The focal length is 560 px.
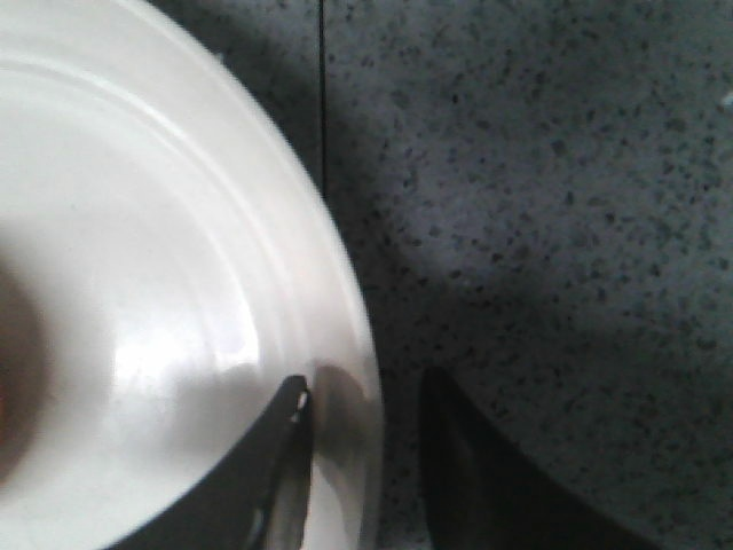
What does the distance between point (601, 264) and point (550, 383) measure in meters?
0.030

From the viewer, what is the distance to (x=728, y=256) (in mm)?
126

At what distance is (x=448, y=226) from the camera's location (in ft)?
0.430

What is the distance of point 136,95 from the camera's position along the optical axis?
4.96 inches

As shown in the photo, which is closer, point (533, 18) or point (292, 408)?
point (292, 408)

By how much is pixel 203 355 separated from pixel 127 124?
0.057 meters

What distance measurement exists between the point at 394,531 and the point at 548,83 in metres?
0.110

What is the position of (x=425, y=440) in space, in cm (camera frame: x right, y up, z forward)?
(1.2, -3.3, 10.6)

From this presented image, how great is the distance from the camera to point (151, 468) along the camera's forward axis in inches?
5.36

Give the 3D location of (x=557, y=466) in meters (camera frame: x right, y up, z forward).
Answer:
(0.045, -0.047, 0.131)

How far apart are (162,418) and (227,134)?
70 millimetres

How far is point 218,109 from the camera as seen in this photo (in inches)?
4.39

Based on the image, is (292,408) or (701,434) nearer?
(292,408)

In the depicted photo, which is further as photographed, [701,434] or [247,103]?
[701,434]

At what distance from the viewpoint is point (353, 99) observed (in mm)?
132

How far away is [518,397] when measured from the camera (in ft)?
0.430

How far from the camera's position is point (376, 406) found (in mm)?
105

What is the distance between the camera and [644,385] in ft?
0.421

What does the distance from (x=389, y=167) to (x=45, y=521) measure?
11.9 centimetres

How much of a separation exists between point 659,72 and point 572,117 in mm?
21

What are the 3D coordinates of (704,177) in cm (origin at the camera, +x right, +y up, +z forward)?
(7.5, 1.9, 12.6)
